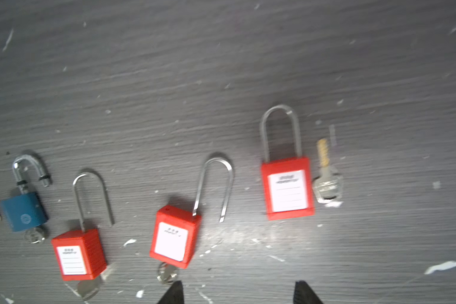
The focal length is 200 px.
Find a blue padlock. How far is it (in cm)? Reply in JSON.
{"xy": [22, 208], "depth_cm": 21.1}
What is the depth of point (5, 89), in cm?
20.1
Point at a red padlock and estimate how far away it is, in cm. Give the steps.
Position in the image: (286, 175)
Endpoints: (279, 105), (290, 217)
Span in pixels = √((290 - 279)² + (217 - 105)²) = 113 px
True span ≈ 8.9 cm
Distance from the camera = focal length × true span / span in pixels = 200 × 8.9 / 113 = 15.8 cm
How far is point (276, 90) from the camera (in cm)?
16.8
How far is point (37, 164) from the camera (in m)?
0.206
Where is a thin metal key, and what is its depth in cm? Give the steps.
Position in the image: (328, 183)
Endpoints: (327, 142), (327, 202)
Span in pixels = 202 - 142 = 60 px
True span ≈ 5.0 cm
Distance from the camera = focal length × true span / span in pixels = 200 × 5.0 / 60 = 16.7 cm
